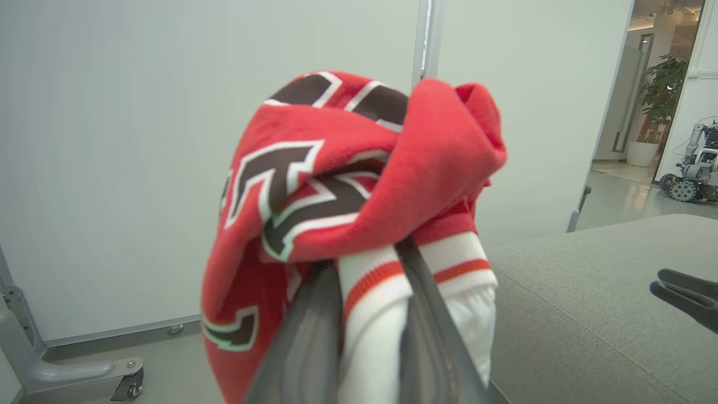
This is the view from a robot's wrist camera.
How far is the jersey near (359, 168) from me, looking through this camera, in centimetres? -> 7.7 cm.
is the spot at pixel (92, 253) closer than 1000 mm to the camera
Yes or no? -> Yes.
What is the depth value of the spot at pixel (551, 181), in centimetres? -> 119.3 cm.
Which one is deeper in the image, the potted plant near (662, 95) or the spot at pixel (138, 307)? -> The potted plant near (662, 95).
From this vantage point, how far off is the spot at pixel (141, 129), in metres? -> 0.555 m.
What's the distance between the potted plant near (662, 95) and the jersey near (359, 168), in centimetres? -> 538.1 cm.
